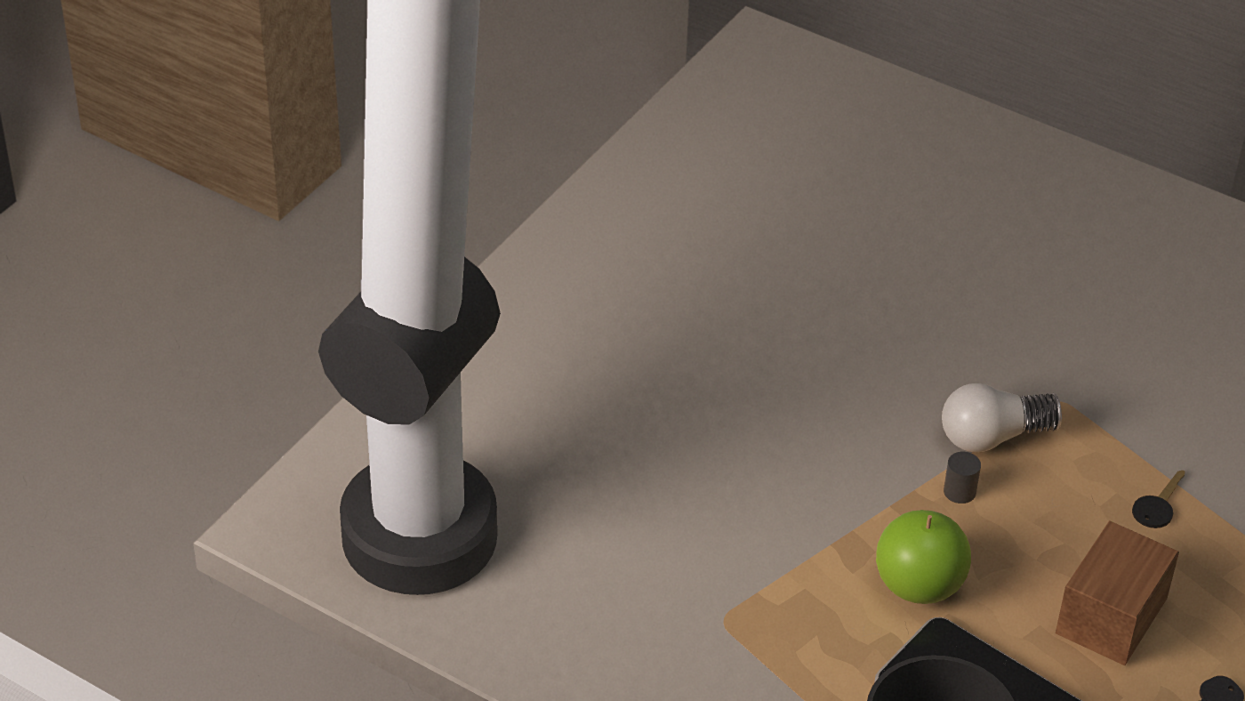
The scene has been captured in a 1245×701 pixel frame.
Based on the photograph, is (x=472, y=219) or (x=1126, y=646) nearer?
(x=1126, y=646)

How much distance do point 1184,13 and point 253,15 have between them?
39.73 inches

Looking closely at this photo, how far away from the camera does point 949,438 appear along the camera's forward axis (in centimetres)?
172.9

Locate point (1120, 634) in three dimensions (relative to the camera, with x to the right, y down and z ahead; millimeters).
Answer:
(307, 175, 1595)

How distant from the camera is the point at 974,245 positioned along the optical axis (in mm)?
1892

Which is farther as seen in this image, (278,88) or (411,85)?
(278,88)

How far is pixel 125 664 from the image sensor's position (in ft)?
8.509

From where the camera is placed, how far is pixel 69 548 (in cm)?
270.2

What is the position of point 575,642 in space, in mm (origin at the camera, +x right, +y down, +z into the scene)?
(-29, 182, 1615)

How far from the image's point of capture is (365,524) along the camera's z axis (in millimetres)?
1635

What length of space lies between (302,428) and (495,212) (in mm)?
416

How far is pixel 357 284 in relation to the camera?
118.27 inches

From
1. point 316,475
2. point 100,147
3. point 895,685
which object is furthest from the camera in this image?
point 100,147

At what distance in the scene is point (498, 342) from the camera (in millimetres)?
1807

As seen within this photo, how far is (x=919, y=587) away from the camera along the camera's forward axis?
161.2 centimetres

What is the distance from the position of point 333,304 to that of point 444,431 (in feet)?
4.679

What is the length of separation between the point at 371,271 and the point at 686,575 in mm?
315
